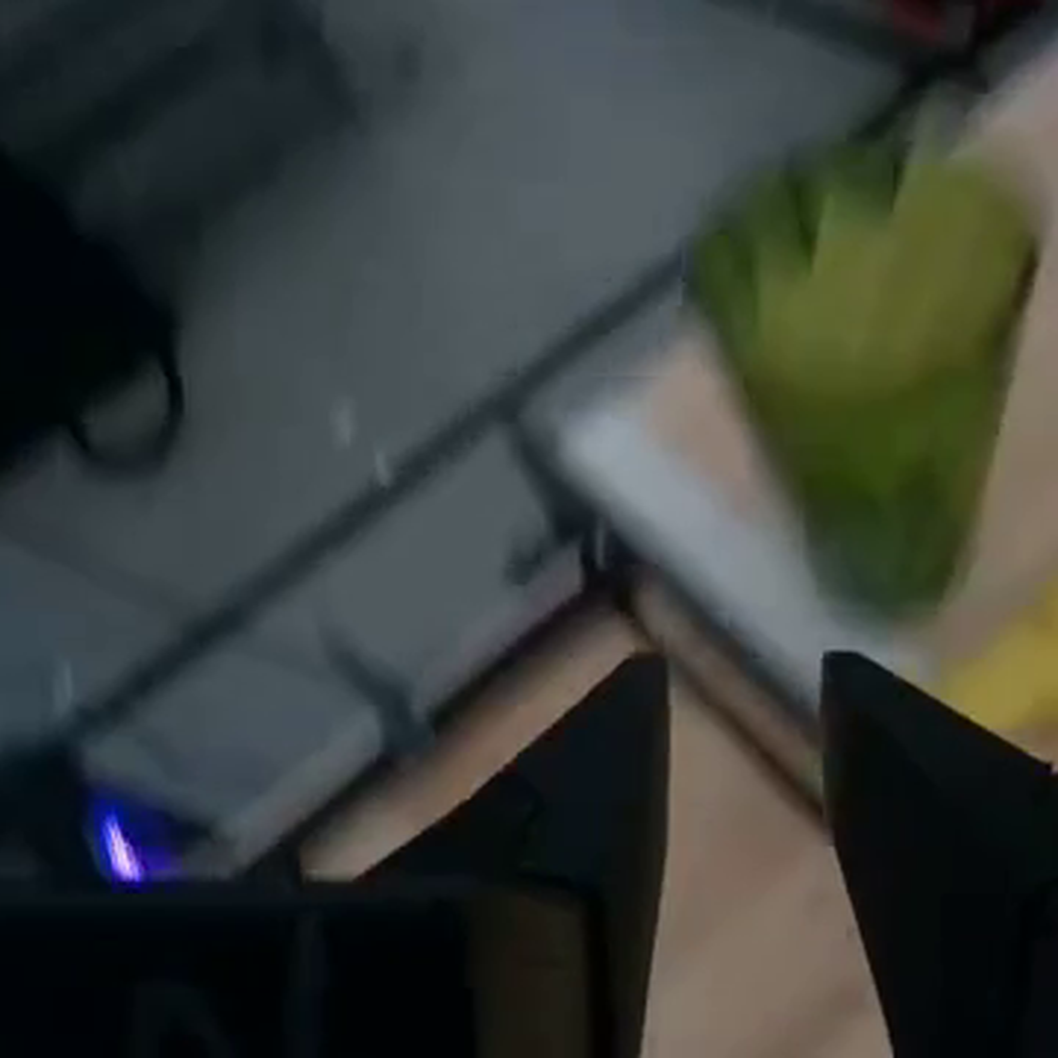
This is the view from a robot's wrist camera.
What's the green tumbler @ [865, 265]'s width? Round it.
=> About 9 cm
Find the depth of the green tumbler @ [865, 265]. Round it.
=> About 26 cm
